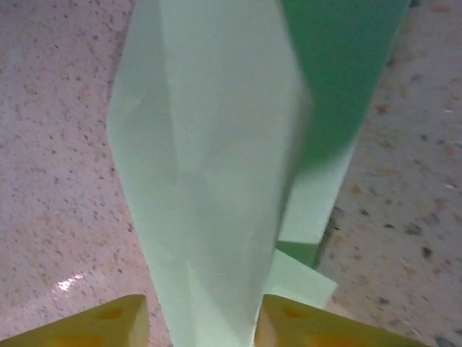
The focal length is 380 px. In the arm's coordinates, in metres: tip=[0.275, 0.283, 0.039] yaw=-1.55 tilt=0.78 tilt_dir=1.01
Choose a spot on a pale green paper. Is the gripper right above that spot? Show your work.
Pale green paper: at (209, 104)
Spot straight below the gripper: (260, 282)
Gap right in the image ≈ -0.018 m
Gap up in the image ≈ 0.055 m
Image right, in the arm's axes = (cos(yaw), sin(yaw)) = (cos(-1.55), sin(-1.55)) = (0.021, -1.000)
Image up, in the arm's axes = (-sin(yaw), cos(yaw)) = (1.000, 0.021)
Move = gap right × image right + gap up × image up = -0.018 × (0.021, -1.000) + 0.055 × (1.000, 0.021) = (0.055, 0.019) m
Target = tip + move = (0.275, 0.283) + (0.055, 0.019) = (0.330, 0.302) m
Length of the move = √(0.055² + 0.019²) = 0.058 m
Lined up (within 0.02 m)? 0.058 ≥ 0.02, so no
